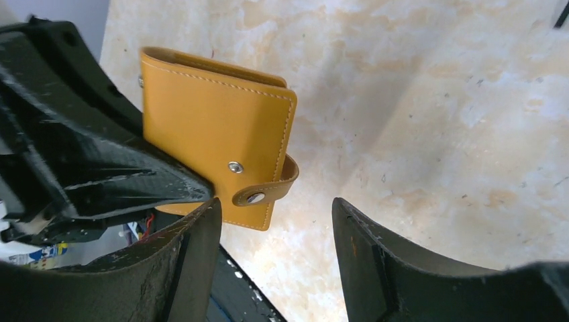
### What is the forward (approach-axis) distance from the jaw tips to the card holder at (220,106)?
Around 0.029m.

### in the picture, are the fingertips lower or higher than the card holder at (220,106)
Lower.

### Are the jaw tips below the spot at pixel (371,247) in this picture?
No.

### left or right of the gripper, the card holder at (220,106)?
Left.

